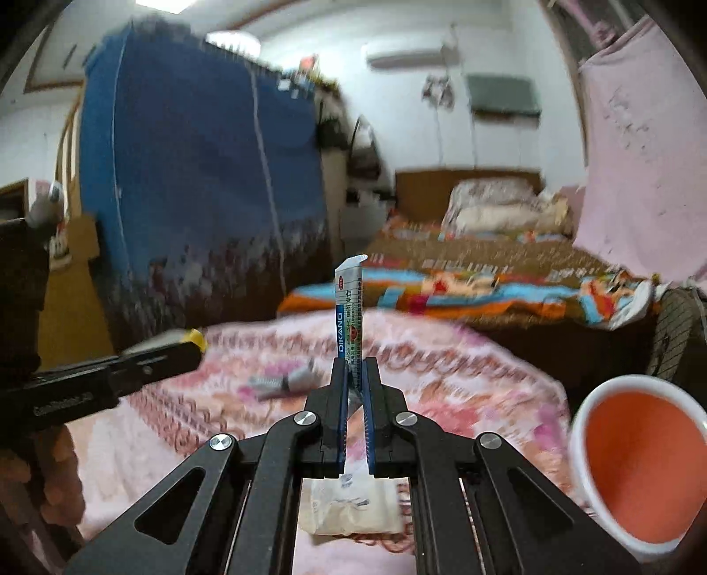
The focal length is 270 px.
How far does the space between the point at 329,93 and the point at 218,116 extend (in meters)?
1.84

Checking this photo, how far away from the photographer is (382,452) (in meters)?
0.07

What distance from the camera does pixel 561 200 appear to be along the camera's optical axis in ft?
5.01

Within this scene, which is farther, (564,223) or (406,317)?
(564,223)

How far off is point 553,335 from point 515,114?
244.4 centimetres

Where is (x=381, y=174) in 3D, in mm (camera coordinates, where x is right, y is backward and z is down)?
(297, -2459, -1172)

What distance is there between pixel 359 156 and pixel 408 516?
2692mm

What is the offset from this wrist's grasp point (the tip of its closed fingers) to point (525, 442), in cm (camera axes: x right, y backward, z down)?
(12.8, -1.9, 7.2)

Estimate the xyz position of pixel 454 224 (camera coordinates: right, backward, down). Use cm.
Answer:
(76.6, -186.1, -52.4)

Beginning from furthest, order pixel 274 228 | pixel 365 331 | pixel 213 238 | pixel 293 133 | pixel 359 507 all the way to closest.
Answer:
1. pixel 293 133
2. pixel 274 228
3. pixel 213 238
4. pixel 365 331
5. pixel 359 507

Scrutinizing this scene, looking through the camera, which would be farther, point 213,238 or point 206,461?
point 213,238

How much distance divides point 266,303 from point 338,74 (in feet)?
8.29

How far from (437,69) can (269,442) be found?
299.0 cm

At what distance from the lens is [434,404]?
0.21 metres

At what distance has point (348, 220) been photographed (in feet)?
7.34

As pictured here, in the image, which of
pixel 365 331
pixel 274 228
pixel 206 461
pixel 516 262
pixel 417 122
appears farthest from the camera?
pixel 417 122

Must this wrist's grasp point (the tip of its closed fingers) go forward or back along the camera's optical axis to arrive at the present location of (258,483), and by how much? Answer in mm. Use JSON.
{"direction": "back", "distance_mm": 78}

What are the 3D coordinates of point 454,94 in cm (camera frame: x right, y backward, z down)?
(98.3, -191.8, -189.8)

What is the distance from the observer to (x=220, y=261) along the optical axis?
0.99 m

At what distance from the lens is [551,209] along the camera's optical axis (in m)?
1.57

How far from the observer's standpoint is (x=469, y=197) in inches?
74.29

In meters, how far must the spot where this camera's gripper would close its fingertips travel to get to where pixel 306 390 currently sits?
0.14

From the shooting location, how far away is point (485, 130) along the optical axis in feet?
6.46

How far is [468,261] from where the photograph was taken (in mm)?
1119

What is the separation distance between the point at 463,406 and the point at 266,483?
19.4 cm

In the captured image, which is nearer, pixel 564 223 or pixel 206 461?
pixel 206 461

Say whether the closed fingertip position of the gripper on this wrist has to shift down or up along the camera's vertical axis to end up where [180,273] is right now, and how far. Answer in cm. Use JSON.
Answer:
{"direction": "up", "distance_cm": 11.4}
